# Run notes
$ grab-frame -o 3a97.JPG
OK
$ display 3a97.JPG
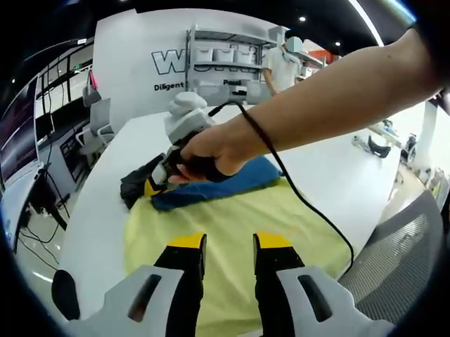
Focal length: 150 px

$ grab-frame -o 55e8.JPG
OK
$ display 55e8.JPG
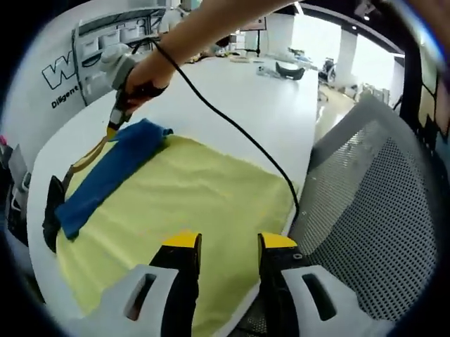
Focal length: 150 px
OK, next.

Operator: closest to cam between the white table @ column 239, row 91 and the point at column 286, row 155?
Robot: It looks like the point at column 286, row 155 is nearer.
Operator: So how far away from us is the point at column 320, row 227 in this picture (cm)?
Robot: Estimated at 15.5 centimeters.
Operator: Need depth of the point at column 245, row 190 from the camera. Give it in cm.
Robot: Looks like 19.4 centimeters.
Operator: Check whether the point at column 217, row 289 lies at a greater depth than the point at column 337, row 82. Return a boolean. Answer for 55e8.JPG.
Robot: False
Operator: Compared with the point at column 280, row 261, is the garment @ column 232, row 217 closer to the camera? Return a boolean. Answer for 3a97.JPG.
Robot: False
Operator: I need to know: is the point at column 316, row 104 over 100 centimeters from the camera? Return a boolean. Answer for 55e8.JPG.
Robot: False
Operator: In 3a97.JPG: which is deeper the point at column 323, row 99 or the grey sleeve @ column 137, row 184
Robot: The farther one is the grey sleeve @ column 137, row 184.
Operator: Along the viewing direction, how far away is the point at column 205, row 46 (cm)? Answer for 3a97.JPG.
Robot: It's roughly 200.8 centimeters from the lens.
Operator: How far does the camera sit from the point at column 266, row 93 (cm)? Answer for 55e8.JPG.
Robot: The point at column 266, row 93 sits about 45.3 centimeters away.
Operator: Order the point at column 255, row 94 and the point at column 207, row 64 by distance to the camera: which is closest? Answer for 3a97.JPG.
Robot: The point at column 207, row 64 is nearer.
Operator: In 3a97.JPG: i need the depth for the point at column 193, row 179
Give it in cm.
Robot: I'd estimate 21.2 centimeters.
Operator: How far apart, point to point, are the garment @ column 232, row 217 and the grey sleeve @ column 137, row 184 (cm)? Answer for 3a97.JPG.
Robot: That's roughly 20.4 centimeters.
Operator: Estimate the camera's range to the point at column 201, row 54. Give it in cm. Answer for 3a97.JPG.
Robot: The depth is 167.5 centimeters.
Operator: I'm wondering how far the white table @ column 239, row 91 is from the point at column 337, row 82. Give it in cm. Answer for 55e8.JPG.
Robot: Close to 498.4 centimeters.
